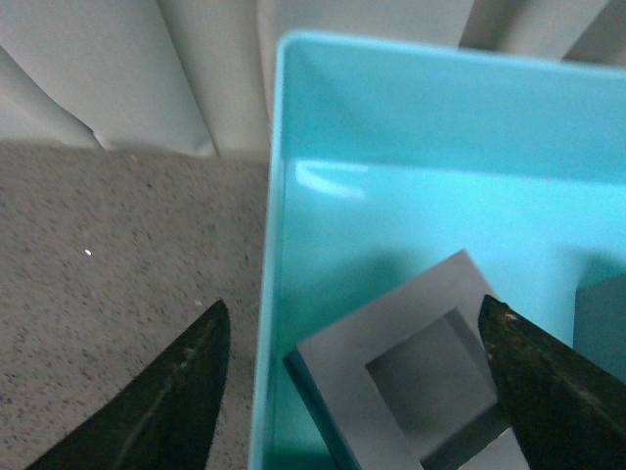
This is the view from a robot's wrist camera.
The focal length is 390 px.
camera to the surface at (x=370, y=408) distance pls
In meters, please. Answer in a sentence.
It's about 0.149 m away.
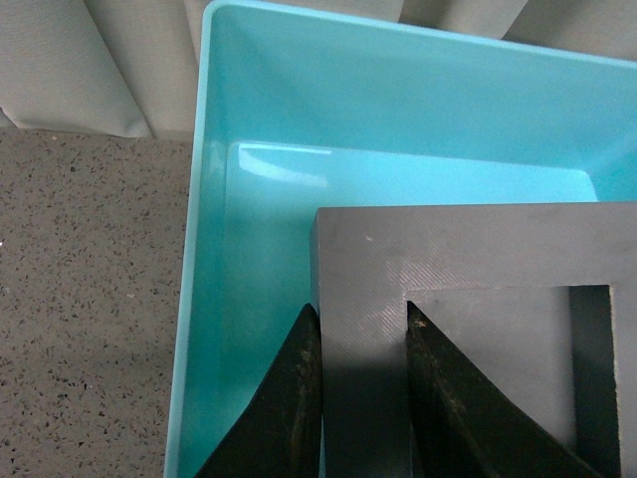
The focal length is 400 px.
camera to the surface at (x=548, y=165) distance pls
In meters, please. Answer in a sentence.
It's about 0.327 m away.
